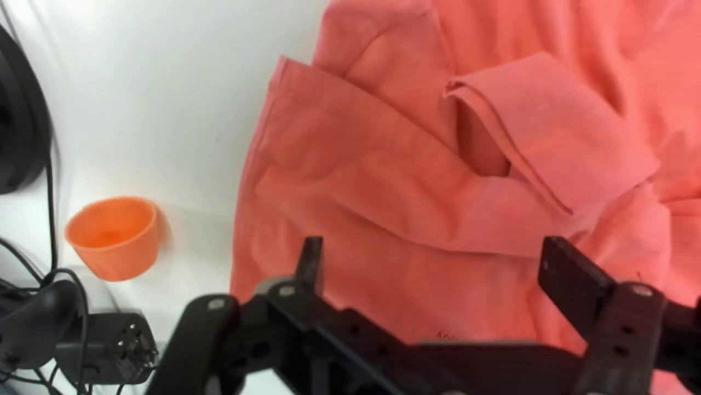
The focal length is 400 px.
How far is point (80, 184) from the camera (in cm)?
32.5
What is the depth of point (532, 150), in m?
0.189
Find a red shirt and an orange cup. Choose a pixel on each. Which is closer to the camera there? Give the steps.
Red shirt: at (373, 198), depth ~ 23.7 cm
Orange cup: at (126, 255), depth ~ 28.3 cm
Depths: 23.7 < 28.3
Answer: red shirt
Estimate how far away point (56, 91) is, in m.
0.294
